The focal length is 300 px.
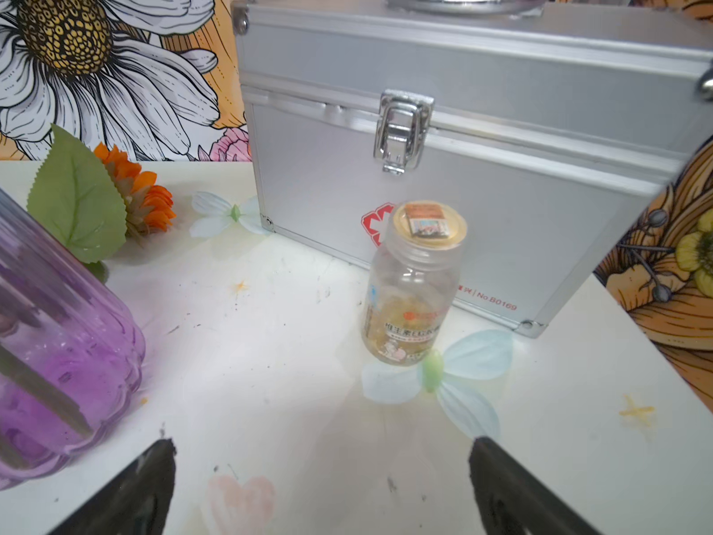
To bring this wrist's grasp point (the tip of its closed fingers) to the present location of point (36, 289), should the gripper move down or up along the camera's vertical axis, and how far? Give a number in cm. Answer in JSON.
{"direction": "up", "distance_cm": 4.6}

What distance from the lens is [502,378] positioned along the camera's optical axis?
0.683 ft

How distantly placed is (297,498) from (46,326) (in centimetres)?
14.0

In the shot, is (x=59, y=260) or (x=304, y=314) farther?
(x=304, y=314)

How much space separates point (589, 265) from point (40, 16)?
0.553 metres

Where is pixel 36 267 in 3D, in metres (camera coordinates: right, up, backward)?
(-0.140, 0.000, -0.115)

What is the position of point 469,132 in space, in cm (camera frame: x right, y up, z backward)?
(6.0, 6.8, -17.4)

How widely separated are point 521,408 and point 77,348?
24.9 centimetres

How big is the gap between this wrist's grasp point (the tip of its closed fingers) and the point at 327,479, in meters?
0.080

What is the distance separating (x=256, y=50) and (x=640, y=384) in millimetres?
326

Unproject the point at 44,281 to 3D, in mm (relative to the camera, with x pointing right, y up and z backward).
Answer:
(-139, -5, -117)

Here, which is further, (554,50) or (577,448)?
(577,448)

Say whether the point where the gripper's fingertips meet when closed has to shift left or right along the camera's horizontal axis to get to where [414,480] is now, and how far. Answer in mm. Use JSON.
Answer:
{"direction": "right", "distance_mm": 40}

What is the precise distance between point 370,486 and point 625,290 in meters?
0.336

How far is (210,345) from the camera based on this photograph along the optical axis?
197mm

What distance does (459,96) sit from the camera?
16.7 centimetres

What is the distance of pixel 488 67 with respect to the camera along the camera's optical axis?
0.156m

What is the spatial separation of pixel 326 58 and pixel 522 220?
0.477 feet

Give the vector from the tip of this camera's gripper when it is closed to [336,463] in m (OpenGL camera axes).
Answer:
(-0.001, -0.046, -0.067)

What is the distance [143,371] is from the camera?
179 millimetres

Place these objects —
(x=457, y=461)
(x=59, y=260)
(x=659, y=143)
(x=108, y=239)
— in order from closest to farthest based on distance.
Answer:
(x=59, y=260)
(x=659, y=143)
(x=457, y=461)
(x=108, y=239)

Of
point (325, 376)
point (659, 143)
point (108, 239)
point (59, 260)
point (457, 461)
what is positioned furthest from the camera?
point (108, 239)

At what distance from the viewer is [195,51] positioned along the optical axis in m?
0.341

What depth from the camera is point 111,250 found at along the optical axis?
0.221 meters

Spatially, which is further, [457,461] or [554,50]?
[457,461]

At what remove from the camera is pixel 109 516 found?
57 mm

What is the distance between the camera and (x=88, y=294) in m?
0.138
